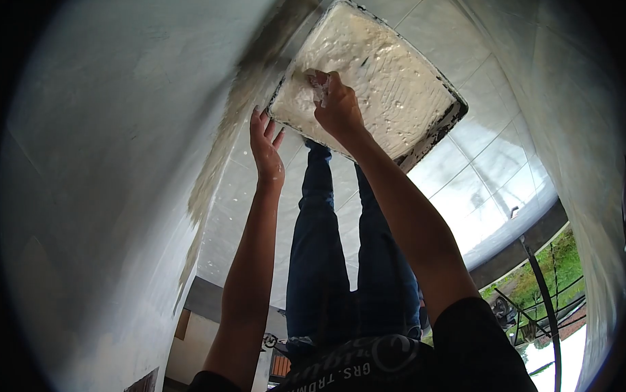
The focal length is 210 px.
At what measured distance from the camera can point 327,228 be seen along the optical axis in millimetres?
599

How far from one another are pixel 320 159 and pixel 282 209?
2.033 ft

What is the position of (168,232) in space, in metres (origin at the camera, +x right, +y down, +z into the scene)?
(-0.446, 0.108, 0.527)

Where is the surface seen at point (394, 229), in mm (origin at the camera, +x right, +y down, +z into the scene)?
(121, 50, 293)

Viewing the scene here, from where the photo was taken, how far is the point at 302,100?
1.315ft

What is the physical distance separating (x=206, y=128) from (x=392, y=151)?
1.523ft

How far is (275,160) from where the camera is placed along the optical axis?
31.9 centimetres

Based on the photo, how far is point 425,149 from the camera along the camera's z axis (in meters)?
0.432

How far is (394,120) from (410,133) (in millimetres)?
50

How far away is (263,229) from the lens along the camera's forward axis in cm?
32.6

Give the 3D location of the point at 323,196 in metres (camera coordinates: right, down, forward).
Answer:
(0.035, 0.001, 0.699)

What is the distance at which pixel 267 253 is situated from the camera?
0.330 meters

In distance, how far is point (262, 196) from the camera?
330 millimetres

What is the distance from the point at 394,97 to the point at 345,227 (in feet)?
3.522

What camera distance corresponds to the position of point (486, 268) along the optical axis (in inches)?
56.75

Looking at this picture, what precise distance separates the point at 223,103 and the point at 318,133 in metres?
0.275

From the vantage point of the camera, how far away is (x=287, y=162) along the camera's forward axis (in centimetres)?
106.4
